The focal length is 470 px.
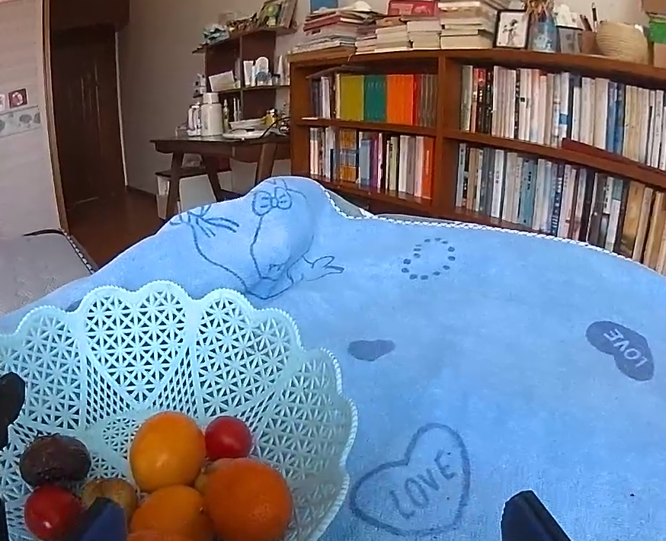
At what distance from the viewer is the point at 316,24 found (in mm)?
1725

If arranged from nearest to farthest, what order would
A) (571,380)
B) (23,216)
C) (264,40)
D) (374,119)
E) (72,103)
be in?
(571,380)
(374,119)
(264,40)
(23,216)
(72,103)

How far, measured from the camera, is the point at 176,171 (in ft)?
9.575

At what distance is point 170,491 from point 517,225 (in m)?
1.322

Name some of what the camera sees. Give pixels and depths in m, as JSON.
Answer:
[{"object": "blue towel", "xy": [510, 396], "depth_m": 0.283}, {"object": "pale green lattice basket", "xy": [167, 335], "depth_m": 0.277}, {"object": "bookshelf", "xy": [510, 129], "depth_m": 1.288}, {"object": "desk", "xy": [220, 148], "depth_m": 2.082}]

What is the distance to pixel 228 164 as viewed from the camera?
3113mm

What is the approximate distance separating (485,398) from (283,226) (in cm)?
23.2

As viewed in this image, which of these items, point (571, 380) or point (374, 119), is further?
point (374, 119)

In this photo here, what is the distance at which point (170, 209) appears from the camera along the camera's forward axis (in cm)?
301.2

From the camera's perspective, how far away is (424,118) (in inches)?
61.16

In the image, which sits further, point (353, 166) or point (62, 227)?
point (62, 227)

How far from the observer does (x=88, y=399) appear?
0.247m

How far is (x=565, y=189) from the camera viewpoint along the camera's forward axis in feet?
3.894

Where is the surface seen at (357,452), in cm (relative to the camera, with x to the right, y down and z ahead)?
(1.3, 9.7, 23.9)

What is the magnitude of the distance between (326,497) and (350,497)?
50 mm

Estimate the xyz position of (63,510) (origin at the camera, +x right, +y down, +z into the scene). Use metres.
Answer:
(-0.123, 0.103, 0.166)

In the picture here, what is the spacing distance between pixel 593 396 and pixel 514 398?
0.205 feet

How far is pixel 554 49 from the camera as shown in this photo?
1.097 metres
